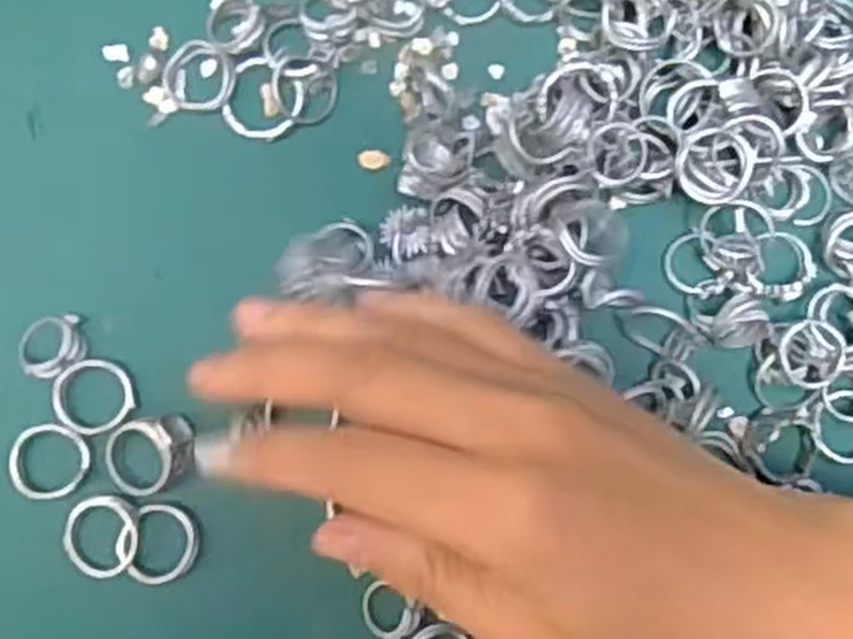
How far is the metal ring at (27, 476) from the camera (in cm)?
28.1
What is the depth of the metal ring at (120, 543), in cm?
28.1
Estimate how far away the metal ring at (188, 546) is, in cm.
28.1
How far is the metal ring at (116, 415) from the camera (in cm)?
28.3
